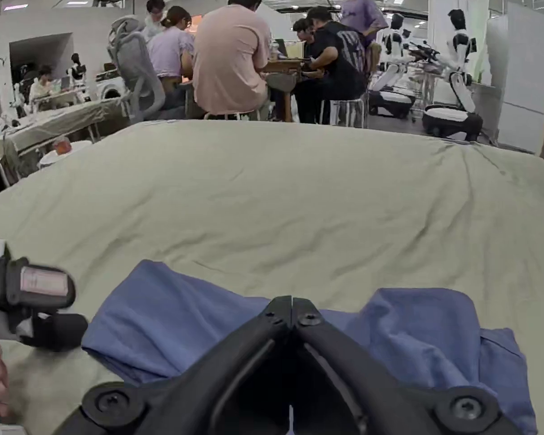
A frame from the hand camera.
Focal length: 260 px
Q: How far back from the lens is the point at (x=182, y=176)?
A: Approximately 58.8cm.
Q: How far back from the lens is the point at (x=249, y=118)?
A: Approximately 150.3cm.
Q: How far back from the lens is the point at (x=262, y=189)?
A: Approximately 52.1cm.
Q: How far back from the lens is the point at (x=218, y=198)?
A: Approximately 49.4cm.
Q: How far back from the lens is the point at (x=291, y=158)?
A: Approximately 65.9cm.
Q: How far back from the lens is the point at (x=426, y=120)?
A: Approximately 242.0cm.
